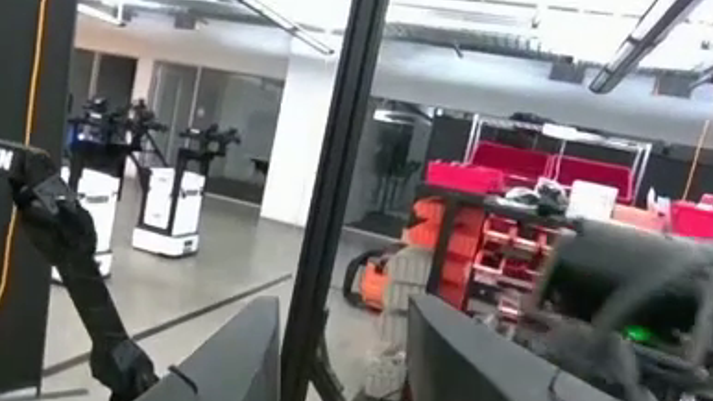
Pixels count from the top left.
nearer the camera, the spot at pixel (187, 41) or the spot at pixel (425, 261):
The spot at pixel (425, 261)
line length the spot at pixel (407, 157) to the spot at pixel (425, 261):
7.1 ft
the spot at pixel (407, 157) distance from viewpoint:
15.8 ft
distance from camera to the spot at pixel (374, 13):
2.3 ft
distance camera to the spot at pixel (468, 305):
8.2 ft
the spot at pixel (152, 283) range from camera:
13.5 ft
